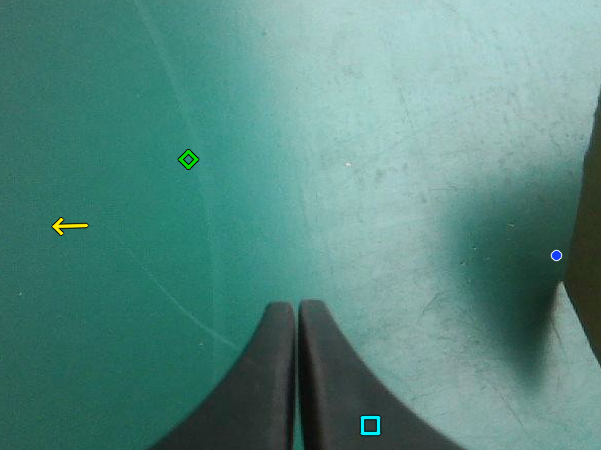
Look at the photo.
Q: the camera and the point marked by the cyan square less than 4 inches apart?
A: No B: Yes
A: B
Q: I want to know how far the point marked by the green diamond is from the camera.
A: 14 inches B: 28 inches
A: A
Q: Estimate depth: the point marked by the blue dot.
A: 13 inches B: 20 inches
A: A
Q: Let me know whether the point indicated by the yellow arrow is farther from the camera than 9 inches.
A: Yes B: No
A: A
